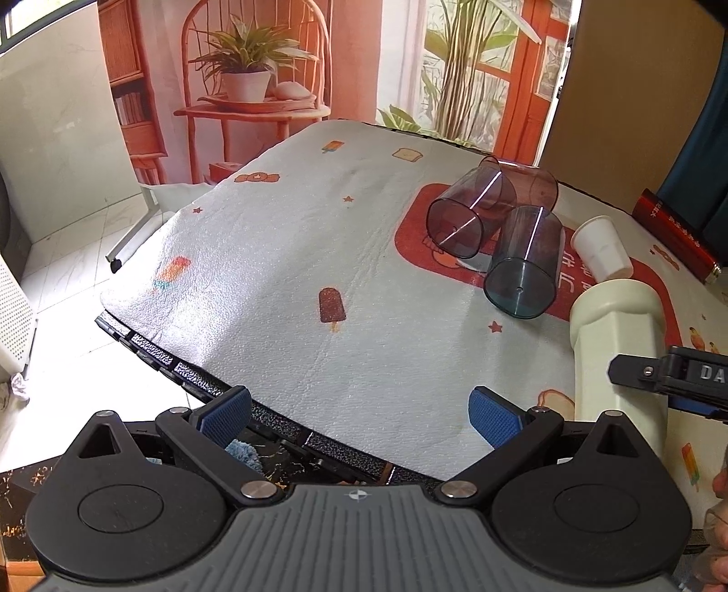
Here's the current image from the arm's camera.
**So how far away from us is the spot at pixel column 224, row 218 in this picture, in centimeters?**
Roughly 35.6 centimeters.

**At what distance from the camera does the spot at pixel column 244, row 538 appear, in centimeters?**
Roughly 4.5 centimeters.

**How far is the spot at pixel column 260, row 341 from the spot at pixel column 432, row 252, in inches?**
Roughly 7.4 inches.

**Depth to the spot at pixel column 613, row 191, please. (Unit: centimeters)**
Roughly 53.5 centimeters.

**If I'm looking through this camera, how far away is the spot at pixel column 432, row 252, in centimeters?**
Roughly 33.4 centimeters.

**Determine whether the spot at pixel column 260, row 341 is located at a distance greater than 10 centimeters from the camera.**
Yep.

